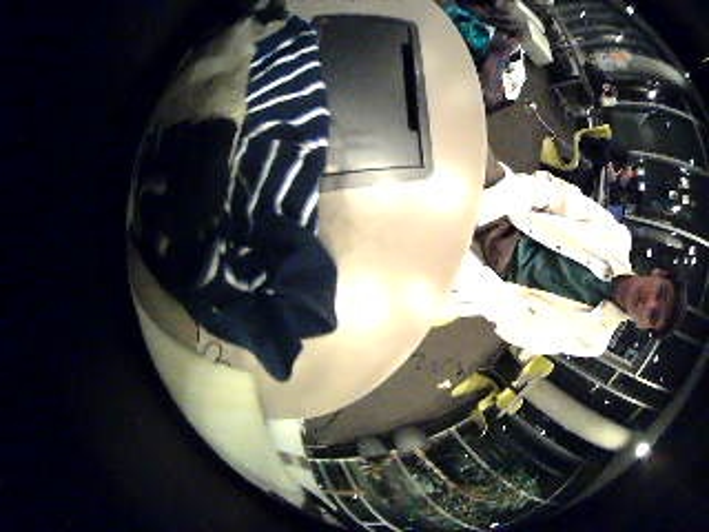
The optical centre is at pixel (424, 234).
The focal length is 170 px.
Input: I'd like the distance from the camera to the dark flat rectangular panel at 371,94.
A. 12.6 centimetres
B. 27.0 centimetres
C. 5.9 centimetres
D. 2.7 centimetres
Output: A
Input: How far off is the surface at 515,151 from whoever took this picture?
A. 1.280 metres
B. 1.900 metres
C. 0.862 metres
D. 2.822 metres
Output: A
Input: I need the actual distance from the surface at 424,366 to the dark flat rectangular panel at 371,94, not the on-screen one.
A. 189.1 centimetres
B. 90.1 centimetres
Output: A
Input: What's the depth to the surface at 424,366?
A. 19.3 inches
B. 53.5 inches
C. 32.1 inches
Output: B
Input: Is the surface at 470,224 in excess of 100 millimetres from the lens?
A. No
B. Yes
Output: B
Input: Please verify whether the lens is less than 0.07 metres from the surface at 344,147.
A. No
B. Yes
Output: A
